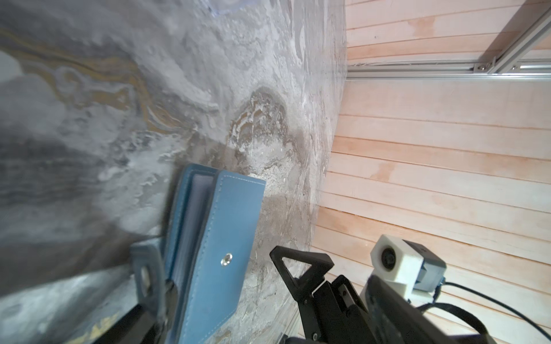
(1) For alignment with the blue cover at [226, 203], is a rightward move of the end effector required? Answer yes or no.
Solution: no
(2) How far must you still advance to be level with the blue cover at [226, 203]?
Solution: 1.4 inches
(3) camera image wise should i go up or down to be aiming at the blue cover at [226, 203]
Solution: up
